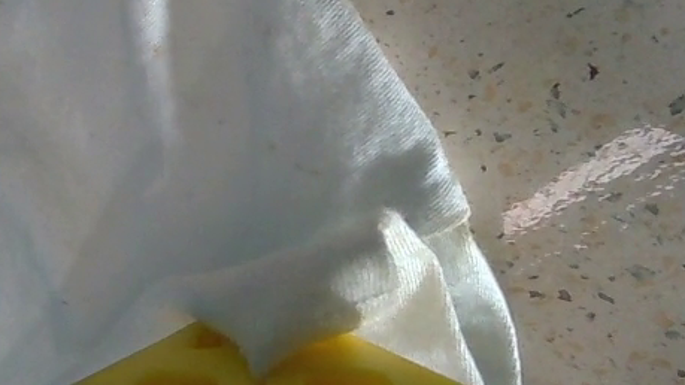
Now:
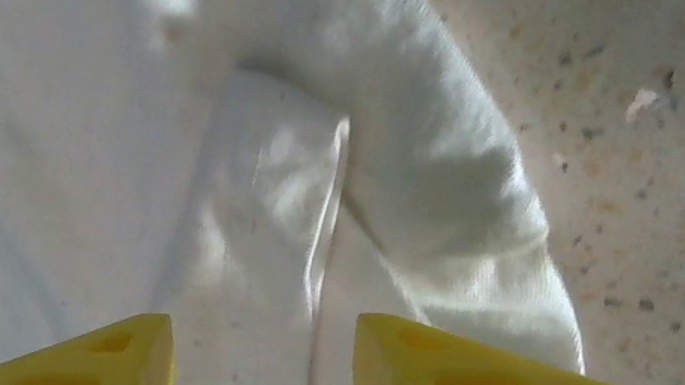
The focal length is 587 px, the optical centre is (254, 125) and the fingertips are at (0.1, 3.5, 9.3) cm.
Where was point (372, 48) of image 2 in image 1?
[314, 58]
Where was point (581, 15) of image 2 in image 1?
[483, 37]
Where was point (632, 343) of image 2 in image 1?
[557, 334]
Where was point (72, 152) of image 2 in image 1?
[77, 159]
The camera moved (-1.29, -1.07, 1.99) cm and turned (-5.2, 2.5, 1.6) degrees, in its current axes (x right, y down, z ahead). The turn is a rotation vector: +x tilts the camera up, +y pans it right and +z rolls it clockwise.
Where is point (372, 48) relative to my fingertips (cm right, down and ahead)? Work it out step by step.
Match in image 1: (314, 58)
Lens distortion: small
Corrected for the turn = (314, 58) rotated by (5.2, -2.5, -1.6) degrees = (286, 2)
Disparity in x = 286 − 372 = -86 px
Pixels from centre = 286 − 254 = 32 px
Depth = (focal length × move right − pixels from centre × move ahead) ÷ disparity = (587 × (-1.29) − 32 × 1.99) ÷ (-86) = (-757.23 − 63.68) ÷ (-86) = -820.91 ÷ (-86) = 9.5 cm
Right of the camera = (x − centre x) × depth ÷ focal length = (372 − 254) × 9.5 ÷ 587 = 1.9 cm
Down from the camera = (y − centre y) × depth ÷ focal length = (48 − 125) × 9.5 ÷ 587 = -1.2 cm
From the fingertips = (right, down, depth) − fingertips = (1.9, -1.2, 9.5) − (0.1, 3.5, 9.3) = (1.8, -4.7, 0.2) cm
If I closed now, would that point be between the fingertips? no
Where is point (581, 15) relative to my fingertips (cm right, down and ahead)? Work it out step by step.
Match in image 1: (483, 37)
Lens distortion: small
Corrected for the turn = (483, 37) rotated by (5.2, -2.5, -1.6) degrees = (455, -23)
Disparity in x = 455 − 581 = -126 px
Pixels from centre = 455 − 254 = 201 px
Depth = (focal length × move right − pixels from centre × move ahead) ÷ disparity = (587 × (-1.29) − 201 × 1.99) ÷ (-126) = (-757.23 − 399.99) ÷ (-126) = -1157.22 ÷ (-126) = 9.2 cm
Right of the camera = (x − centre x) × depth ÷ focal length = (581 − 254) × 9.2 ÷ 587 = 5.1 cm
Down from the camera = (y − centre y) × depth ÷ focal length = (15 − 125) × 9.2 ÷ 587 = -1.7 cm
From the fingertips = (right, down, depth) − fingertips = (5.1, -1.7, 9.2) − (0.1, 3.5, 9.3) = (5.0, -5.2, -0.1) cm
If I closed now, would that point be between the fingertips? no
